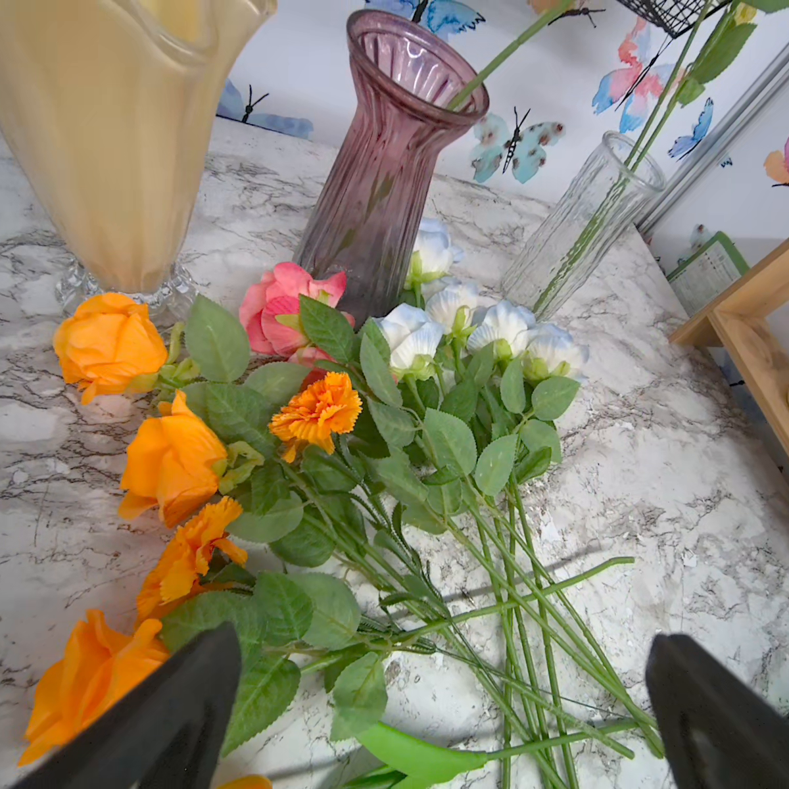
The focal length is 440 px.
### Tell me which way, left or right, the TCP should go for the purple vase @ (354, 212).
Left

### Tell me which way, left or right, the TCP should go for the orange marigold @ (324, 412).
Left

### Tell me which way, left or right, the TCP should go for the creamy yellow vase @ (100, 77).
Left

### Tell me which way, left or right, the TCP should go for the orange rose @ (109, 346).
Left

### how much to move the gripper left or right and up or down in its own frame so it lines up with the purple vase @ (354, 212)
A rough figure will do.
Left 7 cm, up 6 cm

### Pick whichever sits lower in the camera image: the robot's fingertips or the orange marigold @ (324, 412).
The robot's fingertips

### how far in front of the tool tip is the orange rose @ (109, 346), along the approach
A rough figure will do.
Around 20 cm

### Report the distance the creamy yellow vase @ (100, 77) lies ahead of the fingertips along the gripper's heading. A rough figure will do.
Around 16 cm

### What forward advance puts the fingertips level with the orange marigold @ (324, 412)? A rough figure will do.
Around 19 cm

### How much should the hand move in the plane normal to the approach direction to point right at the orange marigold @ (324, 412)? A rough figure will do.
Left 7 cm, down 5 cm

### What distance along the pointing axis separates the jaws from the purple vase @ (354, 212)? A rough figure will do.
Around 29 cm

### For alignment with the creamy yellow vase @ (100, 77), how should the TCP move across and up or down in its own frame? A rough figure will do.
Left 14 cm, up 12 cm

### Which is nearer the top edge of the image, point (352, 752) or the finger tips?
The finger tips

